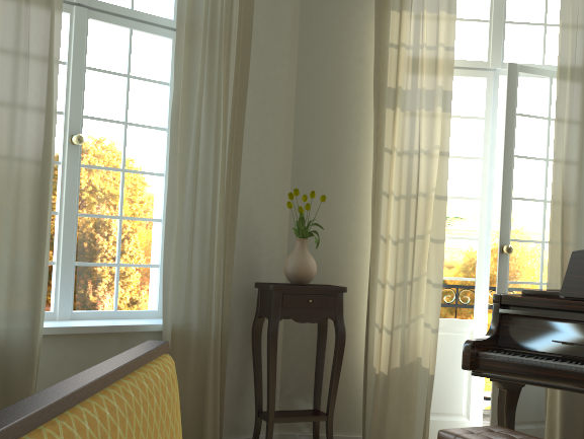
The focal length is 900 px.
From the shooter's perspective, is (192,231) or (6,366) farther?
(192,231)

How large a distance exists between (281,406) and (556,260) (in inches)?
82.2

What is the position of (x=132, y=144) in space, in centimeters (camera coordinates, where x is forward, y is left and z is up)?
(569, 98, 46)

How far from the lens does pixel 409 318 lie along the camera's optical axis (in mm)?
5893

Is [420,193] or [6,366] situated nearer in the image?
[6,366]

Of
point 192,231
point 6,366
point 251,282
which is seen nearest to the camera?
point 6,366

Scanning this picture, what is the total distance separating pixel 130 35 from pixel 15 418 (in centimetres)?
461

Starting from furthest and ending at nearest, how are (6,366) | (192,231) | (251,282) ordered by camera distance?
1. (251,282)
2. (192,231)
3. (6,366)

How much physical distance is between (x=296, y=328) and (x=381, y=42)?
200 centimetres

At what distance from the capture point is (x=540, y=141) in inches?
243

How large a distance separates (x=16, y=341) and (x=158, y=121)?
1.79 meters

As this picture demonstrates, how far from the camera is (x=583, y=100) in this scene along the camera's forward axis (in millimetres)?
5832

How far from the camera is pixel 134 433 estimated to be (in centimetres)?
177

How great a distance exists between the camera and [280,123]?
6.06 metres

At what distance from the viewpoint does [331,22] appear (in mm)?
6148

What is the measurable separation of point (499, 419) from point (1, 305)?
269 centimetres

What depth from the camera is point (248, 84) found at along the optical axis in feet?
19.3

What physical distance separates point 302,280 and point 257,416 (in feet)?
3.00

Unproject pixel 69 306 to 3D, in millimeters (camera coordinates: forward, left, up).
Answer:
(5383, 1292, -510)

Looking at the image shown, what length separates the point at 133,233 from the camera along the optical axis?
224 inches

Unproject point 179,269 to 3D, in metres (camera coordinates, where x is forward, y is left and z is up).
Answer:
(5.40, 0.66, -0.30)

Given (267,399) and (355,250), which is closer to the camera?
(267,399)

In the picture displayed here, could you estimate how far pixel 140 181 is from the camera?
5728 mm
